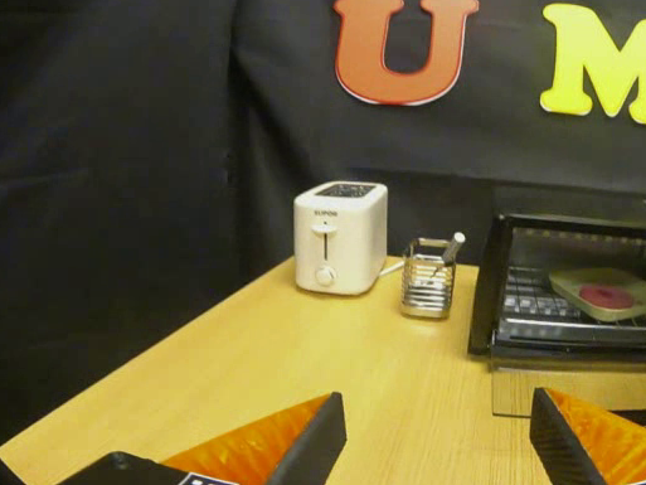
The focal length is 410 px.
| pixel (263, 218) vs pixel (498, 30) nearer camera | pixel (498, 30) |
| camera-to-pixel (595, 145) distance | 22.9 inches |
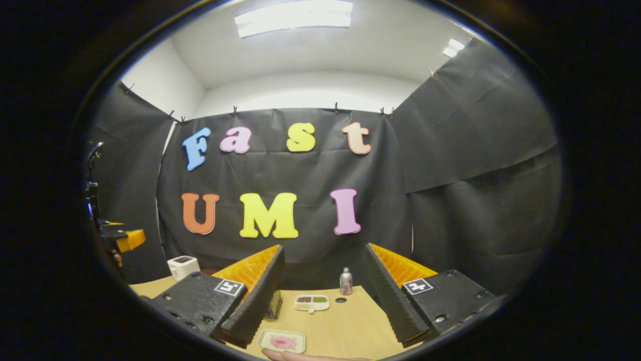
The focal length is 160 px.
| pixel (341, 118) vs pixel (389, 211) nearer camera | pixel (389, 211) |
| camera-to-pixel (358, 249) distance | 35.5 inches |
